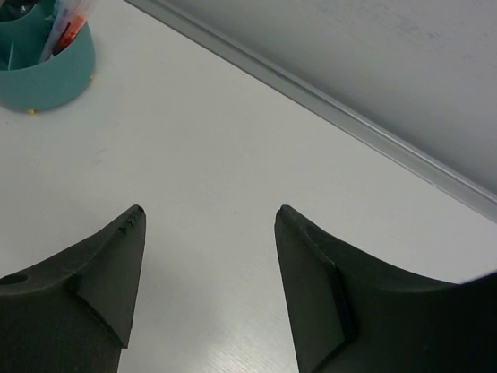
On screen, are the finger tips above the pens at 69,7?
No.
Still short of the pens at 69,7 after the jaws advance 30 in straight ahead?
no
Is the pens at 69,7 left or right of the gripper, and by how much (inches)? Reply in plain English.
To be in line with the pens at 69,7, the fingertips should slide 5.9 in left.
